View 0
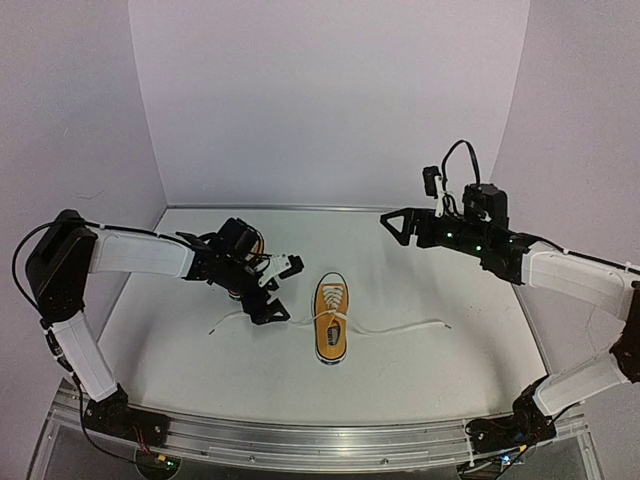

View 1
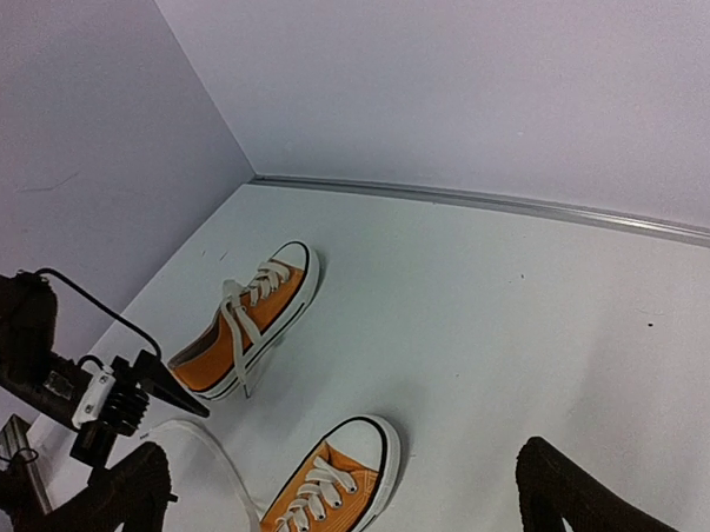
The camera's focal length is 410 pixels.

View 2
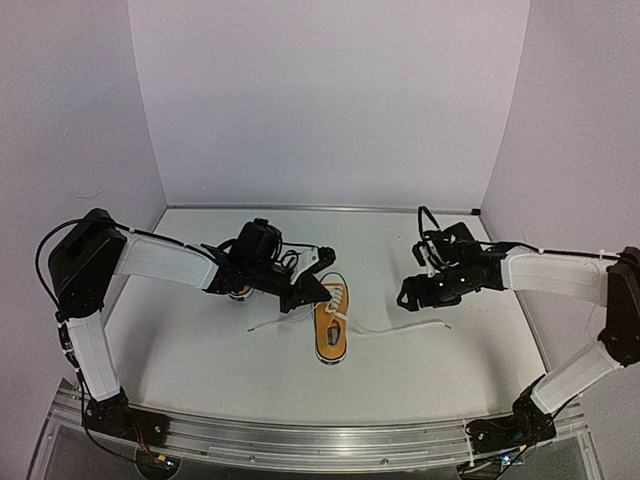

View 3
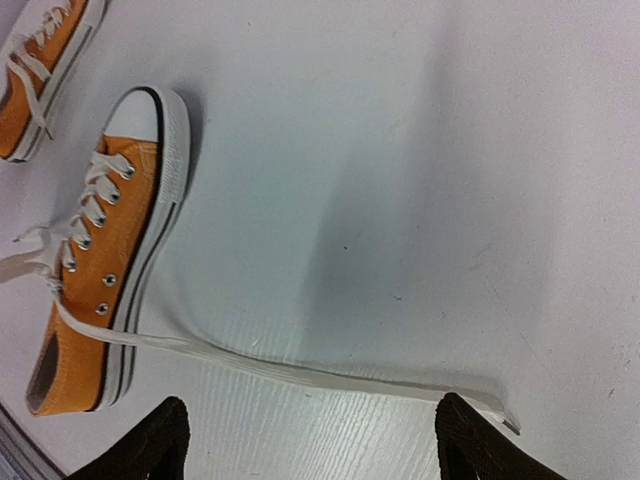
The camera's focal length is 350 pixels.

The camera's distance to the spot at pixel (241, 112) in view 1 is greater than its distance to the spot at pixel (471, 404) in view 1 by 42 cm.
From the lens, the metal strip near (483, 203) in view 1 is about 54 cm away.
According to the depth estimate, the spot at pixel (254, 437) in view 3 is 20 cm from the camera.
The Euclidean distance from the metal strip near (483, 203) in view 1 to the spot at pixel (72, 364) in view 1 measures 53 cm.
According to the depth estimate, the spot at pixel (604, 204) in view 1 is 46 cm from the camera.
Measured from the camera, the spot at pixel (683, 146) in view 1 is 34 cm away.
